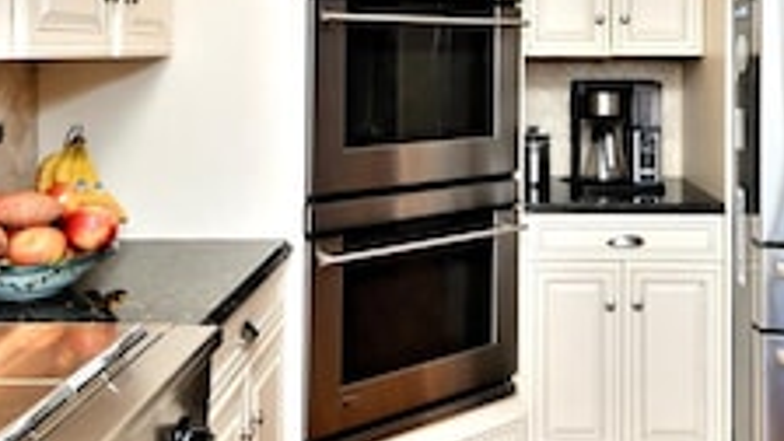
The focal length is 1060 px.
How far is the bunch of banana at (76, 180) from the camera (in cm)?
227.3
